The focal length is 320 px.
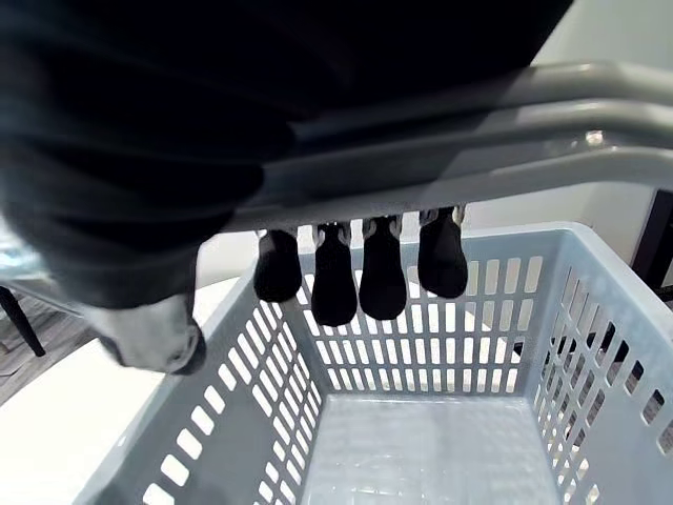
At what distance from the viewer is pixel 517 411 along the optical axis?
32.0 centimetres

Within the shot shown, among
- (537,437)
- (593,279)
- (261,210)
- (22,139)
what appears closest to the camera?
(22,139)

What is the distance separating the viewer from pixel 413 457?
311mm

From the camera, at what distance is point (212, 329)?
0.23m

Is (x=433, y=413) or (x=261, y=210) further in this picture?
(x=433, y=413)

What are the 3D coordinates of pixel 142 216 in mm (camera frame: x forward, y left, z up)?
(58, 34, 9)

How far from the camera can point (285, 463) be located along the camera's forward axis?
288 millimetres

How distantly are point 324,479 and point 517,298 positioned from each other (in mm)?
251

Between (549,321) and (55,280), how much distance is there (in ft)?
1.07

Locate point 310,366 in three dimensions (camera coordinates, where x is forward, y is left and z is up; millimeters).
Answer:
(352, 20, -113)

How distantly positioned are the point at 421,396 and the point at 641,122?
0.35 m

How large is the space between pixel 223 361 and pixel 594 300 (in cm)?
26.0

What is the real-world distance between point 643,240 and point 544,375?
45.8 cm

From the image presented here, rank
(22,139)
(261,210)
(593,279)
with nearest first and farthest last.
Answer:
(22,139)
(261,210)
(593,279)

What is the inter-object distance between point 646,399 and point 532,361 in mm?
144

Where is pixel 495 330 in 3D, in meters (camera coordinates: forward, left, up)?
(0.299, -0.159, -0.062)

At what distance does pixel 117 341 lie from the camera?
3.15 inches

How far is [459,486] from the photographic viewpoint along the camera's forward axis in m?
0.28

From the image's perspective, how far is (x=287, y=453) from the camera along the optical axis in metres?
0.29

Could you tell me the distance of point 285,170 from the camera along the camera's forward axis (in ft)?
0.21

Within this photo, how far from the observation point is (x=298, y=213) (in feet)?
0.23

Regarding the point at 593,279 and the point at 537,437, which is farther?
the point at 537,437

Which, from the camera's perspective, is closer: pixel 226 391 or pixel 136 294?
pixel 136 294
